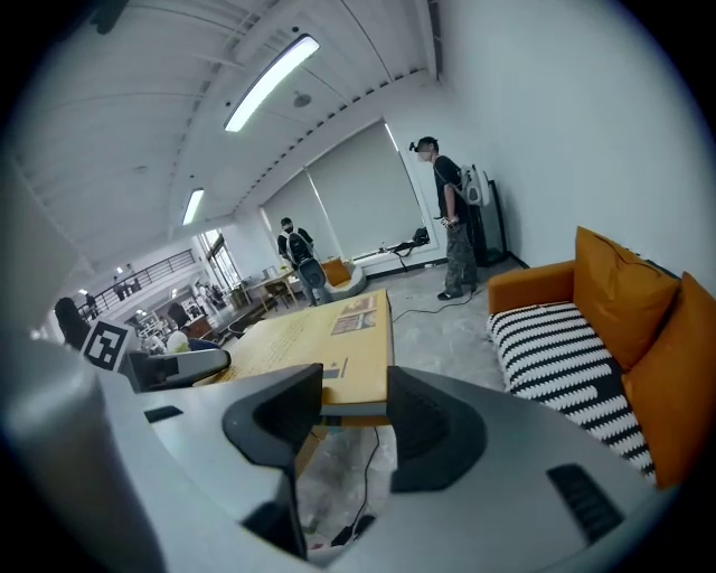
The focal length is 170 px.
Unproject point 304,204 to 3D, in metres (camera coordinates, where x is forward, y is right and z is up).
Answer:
(3.123, -1.081, 1.609)

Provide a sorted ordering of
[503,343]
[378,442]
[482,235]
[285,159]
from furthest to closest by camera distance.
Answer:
1. [285,159]
2. [482,235]
3. [378,442]
4. [503,343]

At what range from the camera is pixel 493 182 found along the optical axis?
1462 mm

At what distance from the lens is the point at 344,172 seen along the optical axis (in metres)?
2.547

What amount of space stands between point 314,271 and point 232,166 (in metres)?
2.543

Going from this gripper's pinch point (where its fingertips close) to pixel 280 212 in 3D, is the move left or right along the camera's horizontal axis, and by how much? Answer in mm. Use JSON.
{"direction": "left", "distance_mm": 1762}

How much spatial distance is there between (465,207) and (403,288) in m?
1.238

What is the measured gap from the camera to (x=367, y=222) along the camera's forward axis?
2.748m

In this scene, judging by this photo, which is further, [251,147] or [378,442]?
[251,147]

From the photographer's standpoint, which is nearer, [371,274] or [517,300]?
[517,300]

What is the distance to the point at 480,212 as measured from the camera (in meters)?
1.730

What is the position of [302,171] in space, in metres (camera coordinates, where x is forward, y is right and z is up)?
(2.837, -1.088, 2.180)

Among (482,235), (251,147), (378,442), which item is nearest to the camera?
(378,442)

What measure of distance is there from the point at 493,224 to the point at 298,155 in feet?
11.131

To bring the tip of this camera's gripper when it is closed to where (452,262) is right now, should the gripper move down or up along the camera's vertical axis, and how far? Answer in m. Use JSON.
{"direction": "up", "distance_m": 0.262}

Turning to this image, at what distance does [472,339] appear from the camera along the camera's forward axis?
1.043 m

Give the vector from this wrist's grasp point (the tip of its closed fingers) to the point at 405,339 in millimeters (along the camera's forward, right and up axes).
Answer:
(1247, 395, -406)

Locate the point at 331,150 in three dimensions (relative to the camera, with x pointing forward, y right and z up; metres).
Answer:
(2.448, -0.468, 2.300)

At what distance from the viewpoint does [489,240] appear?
6.016 ft

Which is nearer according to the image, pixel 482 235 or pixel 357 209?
pixel 482 235

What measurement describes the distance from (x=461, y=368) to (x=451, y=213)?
1.182 meters

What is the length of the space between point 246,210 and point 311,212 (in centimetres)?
188.0

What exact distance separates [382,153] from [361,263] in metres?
1.800

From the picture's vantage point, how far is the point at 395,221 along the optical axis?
2.543 metres

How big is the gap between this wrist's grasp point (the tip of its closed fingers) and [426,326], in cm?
144.2

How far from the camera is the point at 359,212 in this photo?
2733 mm

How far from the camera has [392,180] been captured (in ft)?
7.536
